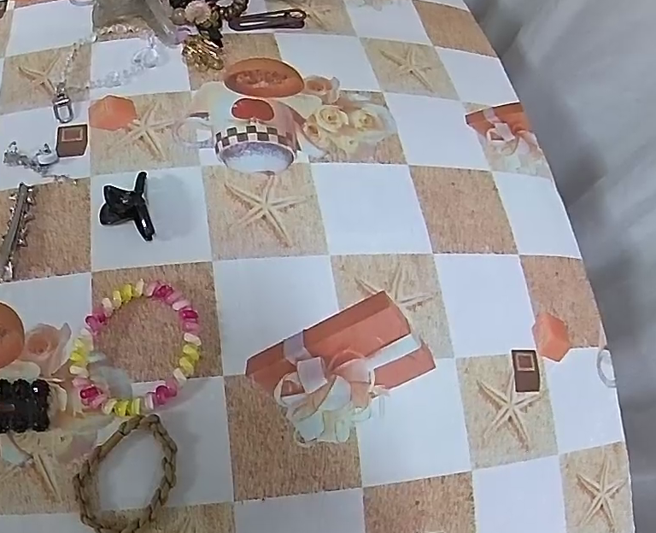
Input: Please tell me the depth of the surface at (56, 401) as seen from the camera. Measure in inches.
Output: 9.1 in.
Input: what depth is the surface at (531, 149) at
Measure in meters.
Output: 0.388 m.
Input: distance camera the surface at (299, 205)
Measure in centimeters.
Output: 31.1 cm.
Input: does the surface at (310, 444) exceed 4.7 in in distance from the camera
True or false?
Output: True.
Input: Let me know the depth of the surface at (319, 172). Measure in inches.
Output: 12.8 in.
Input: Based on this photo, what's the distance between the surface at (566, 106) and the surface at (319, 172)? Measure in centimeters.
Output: 40.3 cm.
